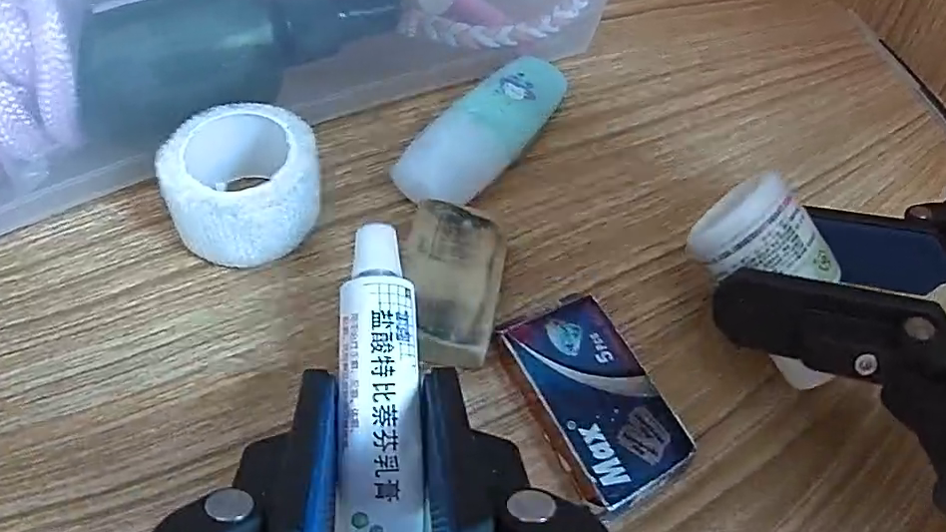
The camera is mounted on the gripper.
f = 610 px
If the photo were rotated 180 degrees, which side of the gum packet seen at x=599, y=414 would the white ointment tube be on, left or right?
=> right
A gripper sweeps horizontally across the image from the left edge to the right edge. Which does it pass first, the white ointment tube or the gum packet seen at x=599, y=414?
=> the white ointment tube
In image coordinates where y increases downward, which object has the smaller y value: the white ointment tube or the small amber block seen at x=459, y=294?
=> the small amber block
